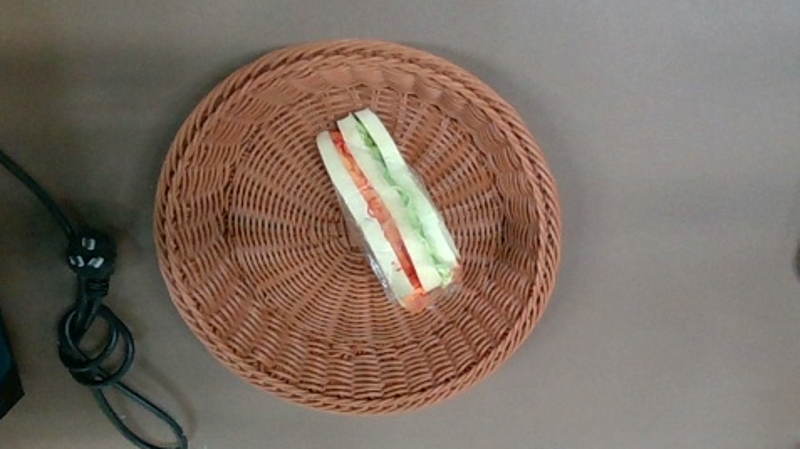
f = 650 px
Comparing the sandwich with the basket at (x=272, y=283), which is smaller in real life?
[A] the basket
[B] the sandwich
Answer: B
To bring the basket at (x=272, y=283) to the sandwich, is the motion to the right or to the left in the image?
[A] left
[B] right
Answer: B
